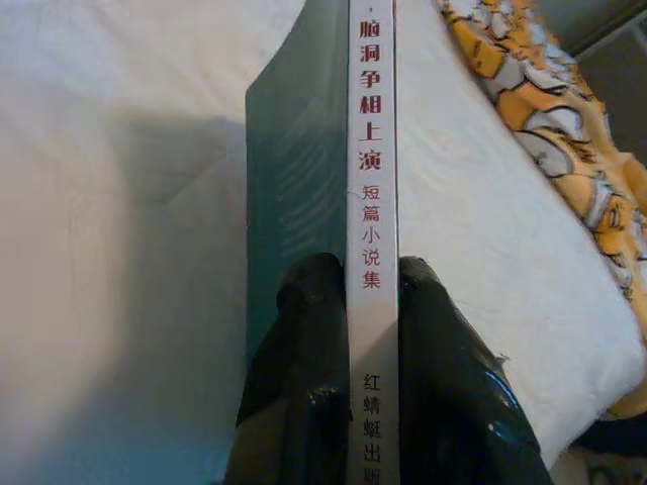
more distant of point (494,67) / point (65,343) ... point (494,67)
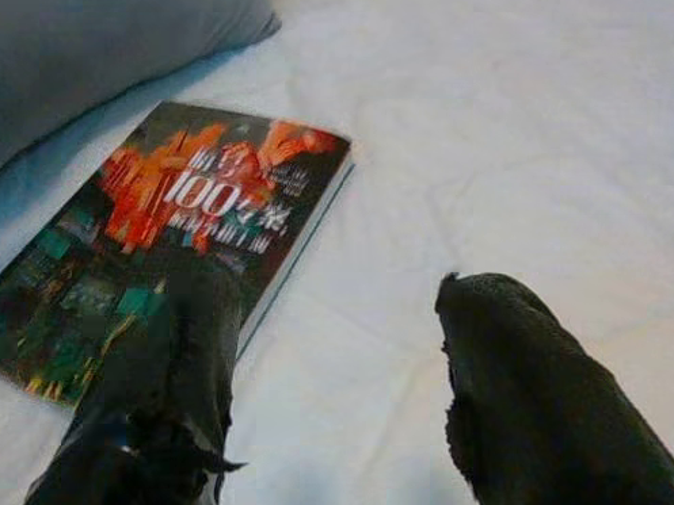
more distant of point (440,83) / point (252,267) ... point (440,83)
